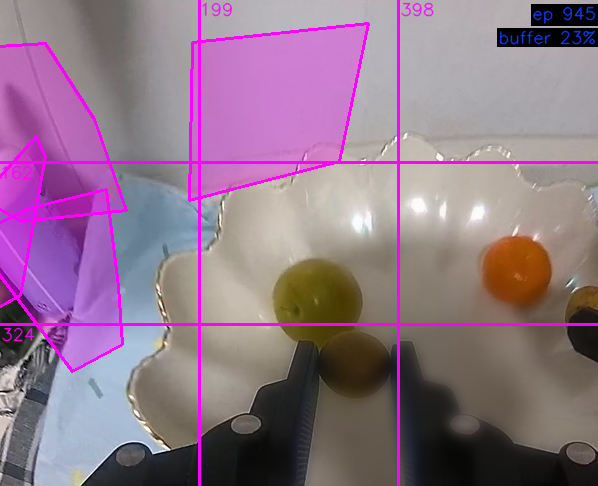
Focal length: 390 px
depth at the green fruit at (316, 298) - 19.2 cm
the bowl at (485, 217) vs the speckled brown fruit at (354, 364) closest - the speckled brown fruit
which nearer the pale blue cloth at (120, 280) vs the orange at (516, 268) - the orange
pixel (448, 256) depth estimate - 24.3 cm
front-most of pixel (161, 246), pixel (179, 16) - pixel (179, 16)
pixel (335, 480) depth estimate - 16.0 cm
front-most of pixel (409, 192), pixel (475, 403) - pixel (475, 403)
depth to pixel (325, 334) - 19.6 cm
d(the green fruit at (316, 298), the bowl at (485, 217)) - 13.1 cm
